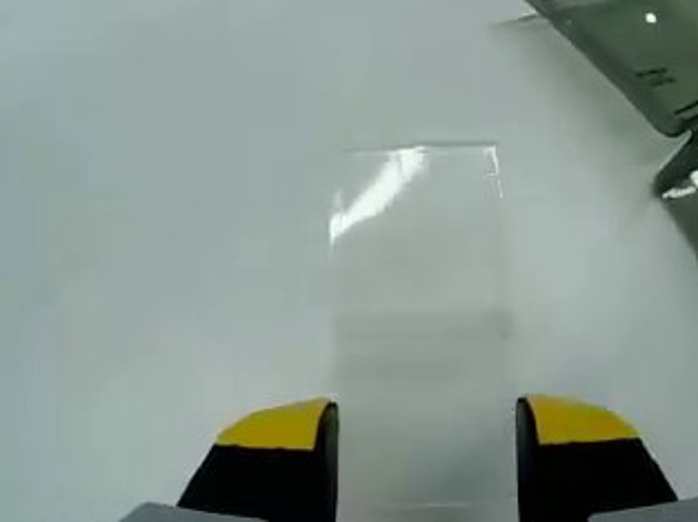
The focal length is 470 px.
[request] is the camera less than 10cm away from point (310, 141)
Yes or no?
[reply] no
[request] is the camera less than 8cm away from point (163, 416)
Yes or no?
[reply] no
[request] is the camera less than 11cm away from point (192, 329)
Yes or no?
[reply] no
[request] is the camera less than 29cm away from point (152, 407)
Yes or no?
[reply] yes
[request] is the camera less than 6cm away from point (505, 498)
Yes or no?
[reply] no
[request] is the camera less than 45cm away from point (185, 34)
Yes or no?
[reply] yes
